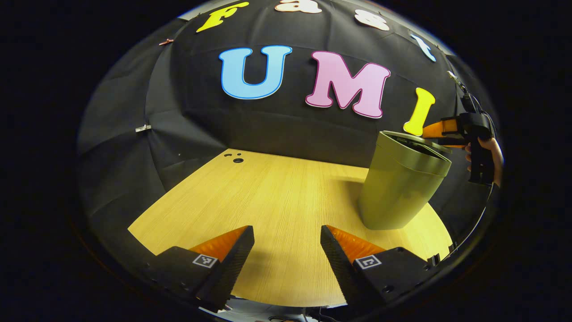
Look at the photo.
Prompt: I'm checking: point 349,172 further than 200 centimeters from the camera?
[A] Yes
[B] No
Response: B

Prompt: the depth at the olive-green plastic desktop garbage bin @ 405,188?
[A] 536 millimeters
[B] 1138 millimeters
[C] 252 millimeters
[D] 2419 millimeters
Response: C

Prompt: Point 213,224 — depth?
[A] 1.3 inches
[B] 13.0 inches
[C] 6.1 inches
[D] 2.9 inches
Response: B

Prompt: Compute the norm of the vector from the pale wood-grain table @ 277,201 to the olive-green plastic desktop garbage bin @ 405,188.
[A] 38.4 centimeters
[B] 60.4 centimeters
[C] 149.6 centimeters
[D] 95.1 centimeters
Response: A

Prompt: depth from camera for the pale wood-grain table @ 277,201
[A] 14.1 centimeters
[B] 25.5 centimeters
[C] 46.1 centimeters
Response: C

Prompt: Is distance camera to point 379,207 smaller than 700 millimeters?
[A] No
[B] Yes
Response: B

